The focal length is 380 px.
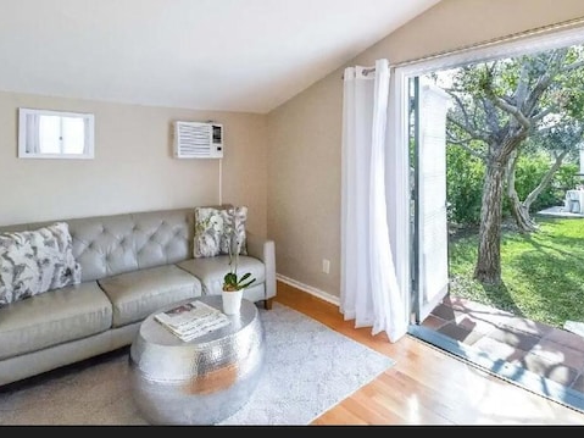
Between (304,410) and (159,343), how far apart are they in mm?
791

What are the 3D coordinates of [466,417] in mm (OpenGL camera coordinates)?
(872, -992, -1800)

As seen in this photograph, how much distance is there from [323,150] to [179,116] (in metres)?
1.31

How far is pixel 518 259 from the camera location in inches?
101

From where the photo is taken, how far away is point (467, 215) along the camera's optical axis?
279cm

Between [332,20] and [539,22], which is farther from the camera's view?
[332,20]

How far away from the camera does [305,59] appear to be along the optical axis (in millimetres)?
2899

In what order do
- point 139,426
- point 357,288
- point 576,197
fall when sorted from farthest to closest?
point 357,288 > point 576,197 > point 139,426

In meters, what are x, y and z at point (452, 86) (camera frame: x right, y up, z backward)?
(1.20, 0.99, -2.69)

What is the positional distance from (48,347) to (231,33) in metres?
2.10

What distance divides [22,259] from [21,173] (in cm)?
73

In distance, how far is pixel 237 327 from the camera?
6.48 ft

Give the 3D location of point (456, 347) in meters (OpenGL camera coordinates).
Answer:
(1.12, -0.87, -2.45)

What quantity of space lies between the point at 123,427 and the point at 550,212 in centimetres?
278

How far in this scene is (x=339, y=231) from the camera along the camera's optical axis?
3.22m

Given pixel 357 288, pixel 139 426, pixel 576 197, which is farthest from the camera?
pixel 357 288

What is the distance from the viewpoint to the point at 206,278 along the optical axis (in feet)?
9.12

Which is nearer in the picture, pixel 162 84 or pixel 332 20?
pixel 332 20

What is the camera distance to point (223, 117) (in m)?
3.70

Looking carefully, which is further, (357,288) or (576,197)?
(357,288)

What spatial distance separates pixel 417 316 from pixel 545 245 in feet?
3.40

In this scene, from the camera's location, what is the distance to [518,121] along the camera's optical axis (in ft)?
7.95

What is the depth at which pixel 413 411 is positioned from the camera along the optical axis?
1.86 metres
